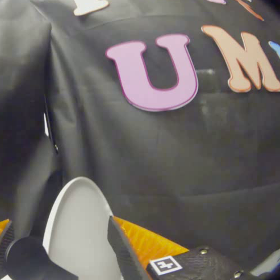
Under 2000 mm from the camera, pixel (75, 58)?
A) No
B) Yes
B
Give the range difference of pixel (210, 138) relative to pixel (12, 136).
A) 63 mm
B) 29 mm
C) 134 mm
D) 287 mm
D
Determine the distance from pixel (106, 161) to pixel (137, 189).
A) 40 mm
B) 81 mm
C) 161 mm
C
If I'm looking through this camera, how far away is pixel (137, 189)?
A) 350 mm
B) 644 mm
B
I want to know how far pixel (211, 219) is from the camera.
A) 608 mm
B) 1302 mm
A
